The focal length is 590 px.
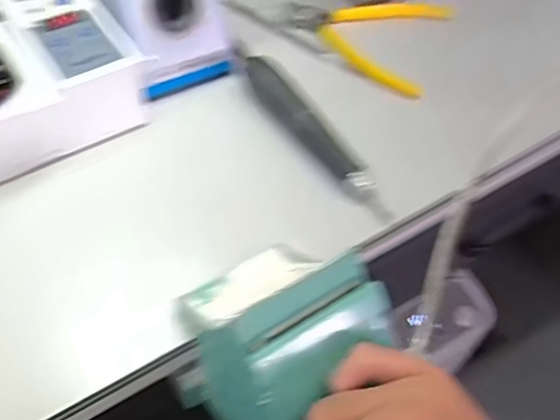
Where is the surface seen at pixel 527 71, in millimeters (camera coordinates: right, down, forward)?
(407, -228, 1044)

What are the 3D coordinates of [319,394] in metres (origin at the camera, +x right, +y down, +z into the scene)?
(0.018, 0.087, 0.274)

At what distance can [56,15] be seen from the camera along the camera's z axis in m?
0.416

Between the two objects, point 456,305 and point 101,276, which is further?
point 456,305

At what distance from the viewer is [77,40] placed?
41.1cm

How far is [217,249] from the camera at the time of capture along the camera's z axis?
438 mm

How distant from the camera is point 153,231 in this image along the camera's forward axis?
1.454 feet

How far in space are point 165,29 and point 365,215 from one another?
0.203 metres

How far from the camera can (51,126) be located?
16.10 inches

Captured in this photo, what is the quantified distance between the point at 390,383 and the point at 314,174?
0.192 metres

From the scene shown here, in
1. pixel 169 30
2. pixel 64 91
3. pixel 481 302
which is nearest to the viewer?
pixel 64 91

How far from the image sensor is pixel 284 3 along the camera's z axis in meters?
0.561

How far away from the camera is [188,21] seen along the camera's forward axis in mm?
449

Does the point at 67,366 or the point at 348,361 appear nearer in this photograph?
the point at 348,361

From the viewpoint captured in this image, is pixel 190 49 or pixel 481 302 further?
pixel 481 302

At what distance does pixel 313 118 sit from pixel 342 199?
65mm

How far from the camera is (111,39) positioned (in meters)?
0.412

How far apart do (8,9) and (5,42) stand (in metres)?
0.031

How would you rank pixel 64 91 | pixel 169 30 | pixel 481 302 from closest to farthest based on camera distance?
1. pixel 64 91
2. pixel 169 30
3. pixel 481 302

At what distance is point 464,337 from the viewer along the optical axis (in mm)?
1047

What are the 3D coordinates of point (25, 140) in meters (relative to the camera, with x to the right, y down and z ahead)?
(-0.179, -0.049, 0.403)

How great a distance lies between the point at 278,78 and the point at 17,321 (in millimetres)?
263

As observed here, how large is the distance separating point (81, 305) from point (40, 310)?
0.097ft
